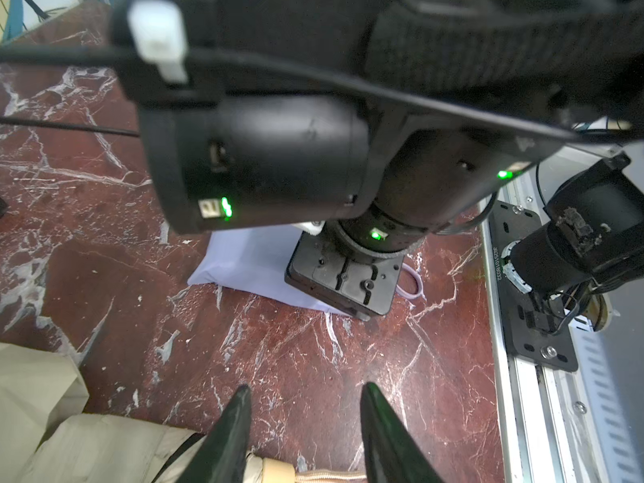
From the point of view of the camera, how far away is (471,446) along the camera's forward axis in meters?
0.244

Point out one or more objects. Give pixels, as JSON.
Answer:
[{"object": "lilac sleeved umbrella", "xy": [251, 259]}]

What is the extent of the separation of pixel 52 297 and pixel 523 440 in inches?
17.27

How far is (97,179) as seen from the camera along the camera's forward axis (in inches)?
11.33

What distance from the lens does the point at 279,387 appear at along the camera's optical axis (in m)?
0.232

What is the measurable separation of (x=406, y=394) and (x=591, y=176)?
238 millimetres

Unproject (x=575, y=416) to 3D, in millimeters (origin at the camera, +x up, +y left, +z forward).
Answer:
(-159, -245, 277)

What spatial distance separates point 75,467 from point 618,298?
56.3 cm

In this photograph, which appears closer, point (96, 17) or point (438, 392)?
point (438, 392)

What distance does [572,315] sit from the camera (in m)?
0.295

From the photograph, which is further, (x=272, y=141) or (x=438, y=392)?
(x=438, y=392)

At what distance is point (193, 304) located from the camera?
248mm

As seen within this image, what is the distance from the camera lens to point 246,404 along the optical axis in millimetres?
83

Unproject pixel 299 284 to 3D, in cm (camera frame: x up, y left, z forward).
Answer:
(-2.6, 1.5, 17.8)

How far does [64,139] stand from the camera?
0.303m

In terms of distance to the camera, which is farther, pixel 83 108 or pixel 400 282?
pixel 83 108

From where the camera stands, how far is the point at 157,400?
0.208 meters

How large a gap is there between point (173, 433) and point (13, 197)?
11.07 inches
